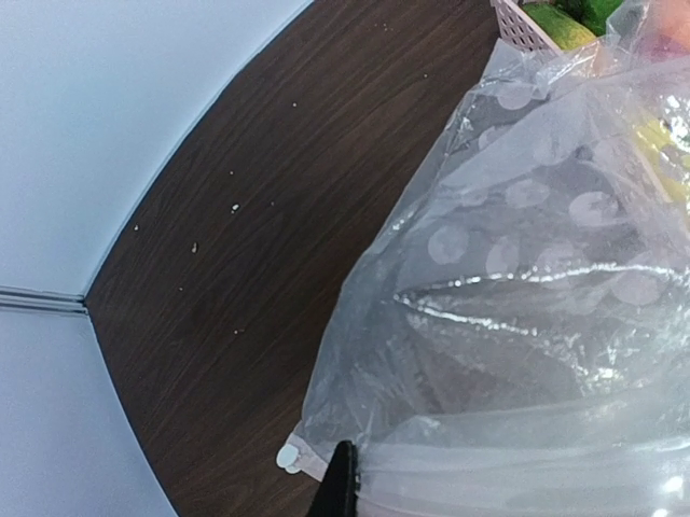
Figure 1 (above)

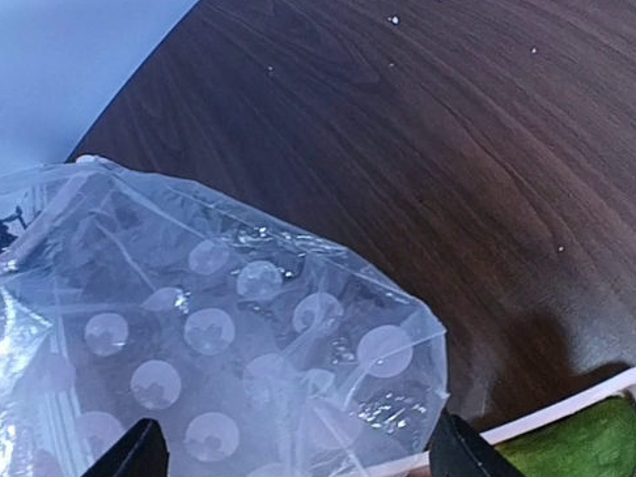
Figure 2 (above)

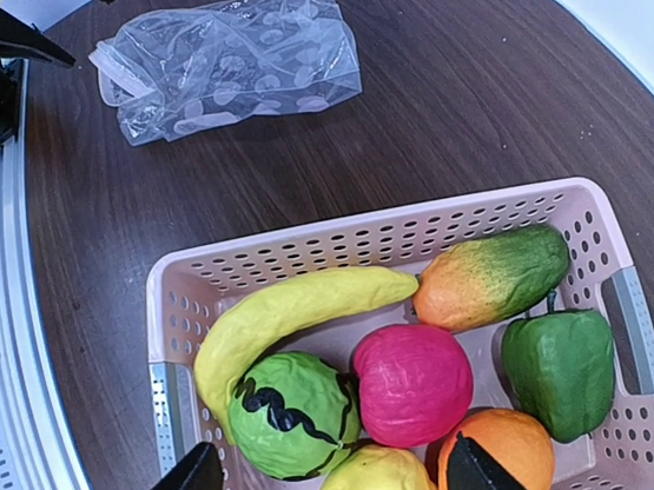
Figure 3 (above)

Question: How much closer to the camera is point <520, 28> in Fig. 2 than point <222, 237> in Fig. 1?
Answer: 10.3 cm

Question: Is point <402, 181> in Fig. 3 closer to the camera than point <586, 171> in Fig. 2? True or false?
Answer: False

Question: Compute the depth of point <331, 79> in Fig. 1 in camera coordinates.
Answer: 37.3 cm

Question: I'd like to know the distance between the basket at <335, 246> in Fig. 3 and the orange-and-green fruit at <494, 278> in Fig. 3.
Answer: 10.1 cm

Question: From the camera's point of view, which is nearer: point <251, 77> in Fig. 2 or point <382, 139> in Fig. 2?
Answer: Point <382, 139> in Fig. 2

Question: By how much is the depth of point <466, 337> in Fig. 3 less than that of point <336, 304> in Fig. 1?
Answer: 6.0 cm

